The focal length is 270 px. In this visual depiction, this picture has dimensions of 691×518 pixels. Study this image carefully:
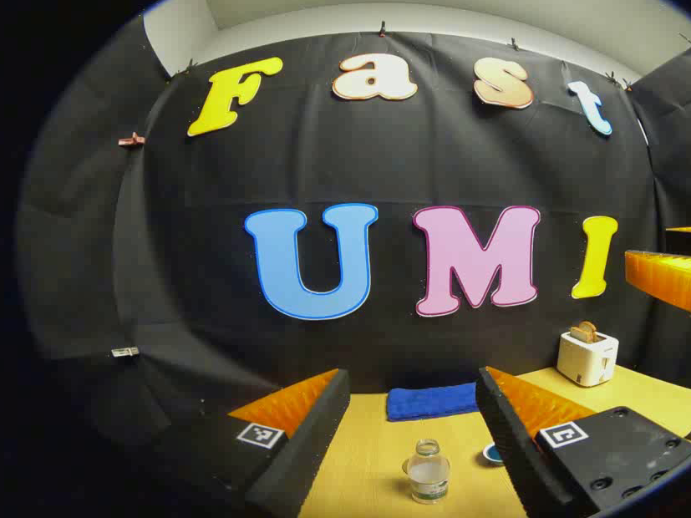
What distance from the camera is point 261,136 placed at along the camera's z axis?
662 mm

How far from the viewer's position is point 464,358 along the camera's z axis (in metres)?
0.681

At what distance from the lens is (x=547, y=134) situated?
1.803ft

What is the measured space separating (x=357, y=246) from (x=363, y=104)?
43.7 centimetres

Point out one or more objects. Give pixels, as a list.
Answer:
- table (371,488)
- water bottle (427,470)
- coaster (492,453)

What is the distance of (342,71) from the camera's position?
0.623m

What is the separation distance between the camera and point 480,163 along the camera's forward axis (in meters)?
0.596

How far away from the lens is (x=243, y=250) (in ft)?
2.242

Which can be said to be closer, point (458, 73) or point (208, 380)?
point (458, 73)

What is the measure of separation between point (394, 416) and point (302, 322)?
0.387m

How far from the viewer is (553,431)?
0.051 metres

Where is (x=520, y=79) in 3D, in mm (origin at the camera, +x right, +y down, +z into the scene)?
(508, -663, 537)

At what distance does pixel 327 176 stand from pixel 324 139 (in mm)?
121

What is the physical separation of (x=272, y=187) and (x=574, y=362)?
105.9cm

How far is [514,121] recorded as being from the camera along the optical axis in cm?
56.4

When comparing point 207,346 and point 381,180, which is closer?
point 381,180

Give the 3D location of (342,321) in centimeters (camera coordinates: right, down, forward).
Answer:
(-1.2, 18.3, 69.1)
